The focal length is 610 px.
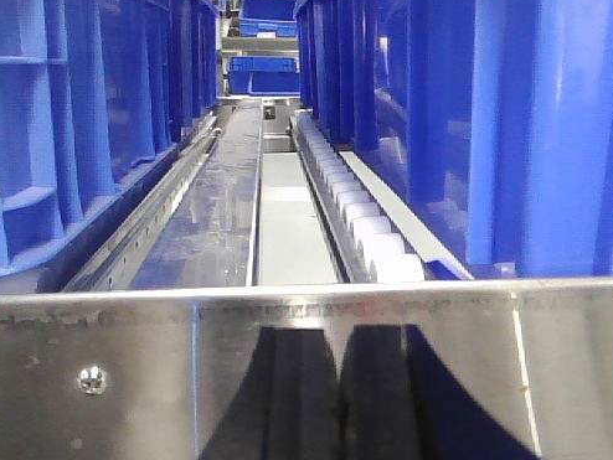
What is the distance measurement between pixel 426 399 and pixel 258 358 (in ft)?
0.092

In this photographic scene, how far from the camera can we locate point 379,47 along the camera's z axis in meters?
0.444

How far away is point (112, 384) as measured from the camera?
0.202 meters

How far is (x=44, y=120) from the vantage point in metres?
0.257

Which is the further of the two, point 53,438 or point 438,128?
point 438,128

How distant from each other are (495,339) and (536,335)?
0.014m

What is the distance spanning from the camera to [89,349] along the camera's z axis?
0.669 feet

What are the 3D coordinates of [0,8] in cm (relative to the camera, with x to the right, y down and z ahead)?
(-11.1, -8.1, 22.6)

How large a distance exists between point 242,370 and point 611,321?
0.128 meters

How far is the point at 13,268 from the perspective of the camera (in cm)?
22.8

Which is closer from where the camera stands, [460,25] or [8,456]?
[8,456]

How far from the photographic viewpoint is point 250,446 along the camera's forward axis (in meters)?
0.079

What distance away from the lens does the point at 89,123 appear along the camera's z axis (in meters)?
0.322

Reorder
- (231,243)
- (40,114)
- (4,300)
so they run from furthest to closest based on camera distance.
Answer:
(231,243)
(40,114)
(4,300)

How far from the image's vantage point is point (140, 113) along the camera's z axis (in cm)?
46.6

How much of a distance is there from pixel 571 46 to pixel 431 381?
0.508 ft

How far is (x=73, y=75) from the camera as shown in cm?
29.4

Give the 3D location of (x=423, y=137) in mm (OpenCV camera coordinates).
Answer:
(64, -51, 330)

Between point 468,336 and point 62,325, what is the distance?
5.30 inches

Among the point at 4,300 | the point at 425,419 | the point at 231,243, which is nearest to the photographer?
the point at 425,419

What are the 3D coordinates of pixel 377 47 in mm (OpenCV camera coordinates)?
(53, -136, 448)

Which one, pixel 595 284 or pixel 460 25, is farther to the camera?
pixel 460 25

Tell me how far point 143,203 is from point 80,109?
0.163m
